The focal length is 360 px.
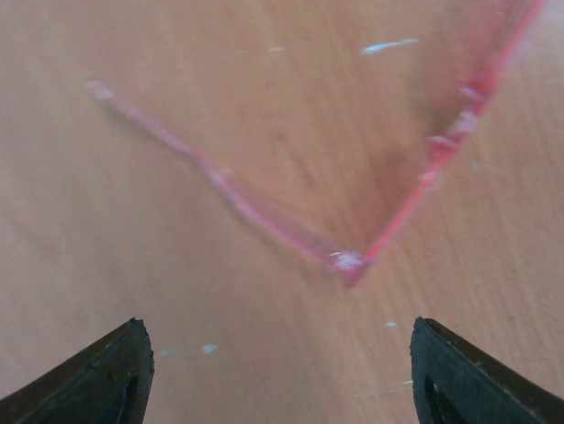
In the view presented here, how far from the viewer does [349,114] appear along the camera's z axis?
0.16 m

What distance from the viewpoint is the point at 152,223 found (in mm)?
200

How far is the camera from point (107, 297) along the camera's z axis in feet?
0.73

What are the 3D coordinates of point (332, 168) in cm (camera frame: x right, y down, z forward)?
(2.3, -2.0, 16.7)

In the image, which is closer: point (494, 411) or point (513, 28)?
point (494, 411)

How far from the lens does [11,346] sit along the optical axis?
262 millimetres

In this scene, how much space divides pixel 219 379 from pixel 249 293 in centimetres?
6.6

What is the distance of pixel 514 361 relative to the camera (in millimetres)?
171

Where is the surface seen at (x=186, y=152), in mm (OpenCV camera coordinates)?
(-49, -30, 183)

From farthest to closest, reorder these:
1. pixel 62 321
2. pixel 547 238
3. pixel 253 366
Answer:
pixel 62 321 > pixel 253 366 > pixel 547 238

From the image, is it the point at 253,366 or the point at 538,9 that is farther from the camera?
the point at 253,366

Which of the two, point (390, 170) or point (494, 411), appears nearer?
point (494, 411)

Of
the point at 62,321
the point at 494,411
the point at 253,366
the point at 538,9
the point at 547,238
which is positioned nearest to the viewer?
the point at 494,411

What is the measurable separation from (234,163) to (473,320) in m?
0.14

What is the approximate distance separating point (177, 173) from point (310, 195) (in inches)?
2.78

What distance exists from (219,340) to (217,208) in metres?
0.08

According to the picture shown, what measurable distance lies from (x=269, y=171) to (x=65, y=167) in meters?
0.12

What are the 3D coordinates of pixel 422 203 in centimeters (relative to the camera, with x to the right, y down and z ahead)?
(6.3, -0.4, 16.1)

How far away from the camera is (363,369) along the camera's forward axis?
0.633 feet

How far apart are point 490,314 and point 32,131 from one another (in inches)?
10.29

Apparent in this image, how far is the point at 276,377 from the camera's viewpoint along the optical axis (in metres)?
0.21

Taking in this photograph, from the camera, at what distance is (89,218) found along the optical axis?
0.21m

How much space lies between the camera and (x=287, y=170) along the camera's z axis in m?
0.17
